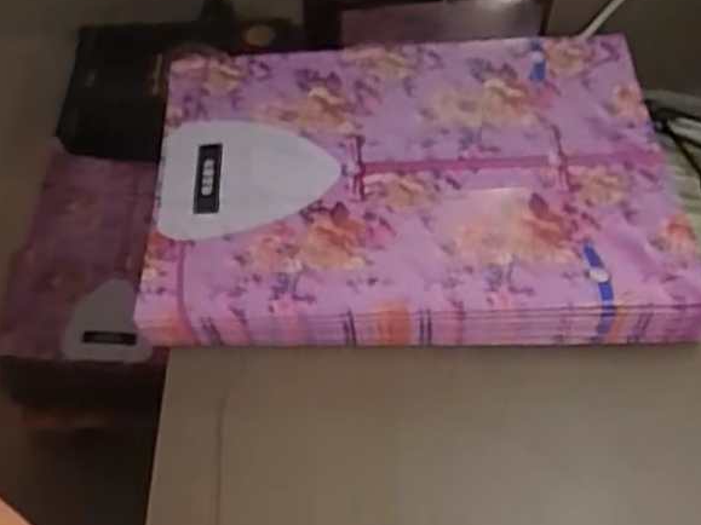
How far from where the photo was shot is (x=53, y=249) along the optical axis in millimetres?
1303

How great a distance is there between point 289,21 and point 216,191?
1189 mm

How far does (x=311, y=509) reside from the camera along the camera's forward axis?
0.537m

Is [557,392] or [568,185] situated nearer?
[557,392]

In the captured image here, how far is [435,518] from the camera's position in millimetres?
539

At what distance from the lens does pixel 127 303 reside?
1.240 meters

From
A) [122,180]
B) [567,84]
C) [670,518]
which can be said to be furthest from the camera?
[122,180]

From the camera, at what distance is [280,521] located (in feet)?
1.749

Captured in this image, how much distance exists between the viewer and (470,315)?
56.6cm

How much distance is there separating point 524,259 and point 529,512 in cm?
17.0

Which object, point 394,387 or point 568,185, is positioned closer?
point 394,387

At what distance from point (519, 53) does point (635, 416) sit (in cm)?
33.3

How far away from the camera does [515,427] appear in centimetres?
56.3

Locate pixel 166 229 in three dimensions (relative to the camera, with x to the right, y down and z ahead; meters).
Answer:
(-0.139, -0.025, 0.622)

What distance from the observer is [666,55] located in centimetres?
78.3

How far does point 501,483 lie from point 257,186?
0.289m

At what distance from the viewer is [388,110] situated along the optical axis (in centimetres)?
70.7

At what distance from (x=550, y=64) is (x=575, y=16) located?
2.13 inches

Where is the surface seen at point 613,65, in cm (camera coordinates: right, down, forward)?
(22.1, -16.6, 72.1)

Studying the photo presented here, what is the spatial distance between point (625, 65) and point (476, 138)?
155 millimetres

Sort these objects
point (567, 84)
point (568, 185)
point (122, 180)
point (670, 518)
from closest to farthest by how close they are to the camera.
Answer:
1. point (670, 518)
2. point (568, 185)
3. point (567, 84)
4. point (122, 180)

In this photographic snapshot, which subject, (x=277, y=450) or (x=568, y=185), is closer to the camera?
(x=277, y=450)

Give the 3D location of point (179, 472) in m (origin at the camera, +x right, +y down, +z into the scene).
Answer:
(-0.111, 0.136, 0.532)
